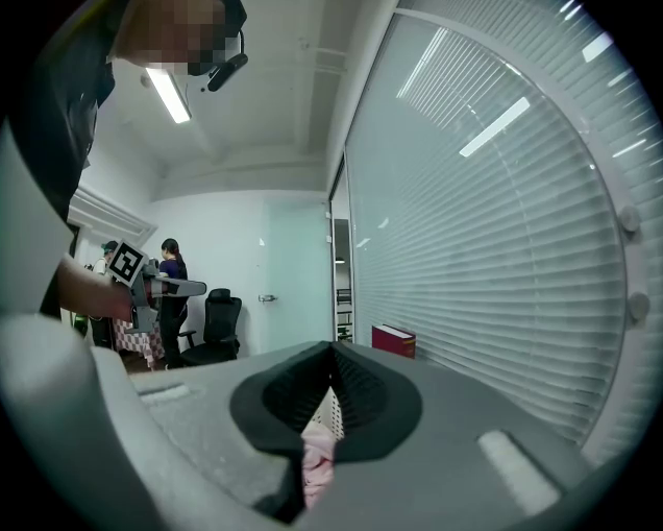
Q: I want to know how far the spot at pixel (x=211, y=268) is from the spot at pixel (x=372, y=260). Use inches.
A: about 84.3 in
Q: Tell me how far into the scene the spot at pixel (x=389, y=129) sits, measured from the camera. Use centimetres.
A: about 57.9 cm
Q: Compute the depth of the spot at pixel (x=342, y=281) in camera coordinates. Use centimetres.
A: about 230.5 cm
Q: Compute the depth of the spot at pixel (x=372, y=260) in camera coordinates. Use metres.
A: about 0.835 m
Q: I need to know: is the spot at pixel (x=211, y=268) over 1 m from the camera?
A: yep
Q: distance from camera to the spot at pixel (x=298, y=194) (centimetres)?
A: about 218.1 cm
